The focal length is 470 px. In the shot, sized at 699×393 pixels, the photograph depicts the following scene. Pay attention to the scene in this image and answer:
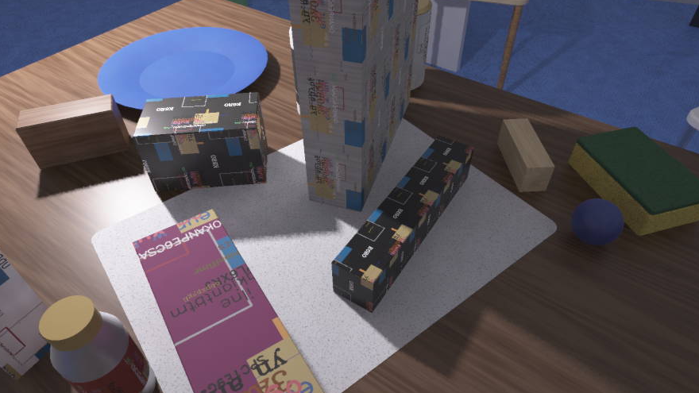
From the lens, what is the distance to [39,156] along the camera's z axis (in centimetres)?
51.4

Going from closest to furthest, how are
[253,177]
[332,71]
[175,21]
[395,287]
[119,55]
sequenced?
[332,71] → [395,287] → [253,177] → [119,55] → [175,21]

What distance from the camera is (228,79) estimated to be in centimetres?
64.9

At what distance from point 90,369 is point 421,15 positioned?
1.578ft

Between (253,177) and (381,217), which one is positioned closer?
(381,217)

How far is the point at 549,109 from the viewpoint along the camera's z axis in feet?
1.955

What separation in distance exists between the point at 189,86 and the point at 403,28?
1.039ft

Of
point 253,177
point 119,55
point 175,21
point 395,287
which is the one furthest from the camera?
point 175,21

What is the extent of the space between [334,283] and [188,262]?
11.8 cm

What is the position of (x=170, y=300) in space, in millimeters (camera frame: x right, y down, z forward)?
(-123, 71, 324)

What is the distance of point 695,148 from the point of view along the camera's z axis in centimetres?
186.8

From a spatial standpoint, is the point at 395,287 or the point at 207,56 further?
the point at 207,56

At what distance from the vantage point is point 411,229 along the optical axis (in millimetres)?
398

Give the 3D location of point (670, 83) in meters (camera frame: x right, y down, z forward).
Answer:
(1.507, -0.530, 2.213)

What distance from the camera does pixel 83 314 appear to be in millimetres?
279

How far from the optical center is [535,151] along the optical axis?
48.5 cm

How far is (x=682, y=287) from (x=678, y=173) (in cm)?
11.8

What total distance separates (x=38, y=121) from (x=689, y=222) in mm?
661

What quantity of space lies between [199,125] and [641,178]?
427 mm

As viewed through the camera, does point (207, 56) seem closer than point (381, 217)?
No

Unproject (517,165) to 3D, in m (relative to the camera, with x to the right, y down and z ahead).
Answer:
(0.175, -0.032, 0.491)

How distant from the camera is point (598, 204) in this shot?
417mm

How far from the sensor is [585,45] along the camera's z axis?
249.0cm
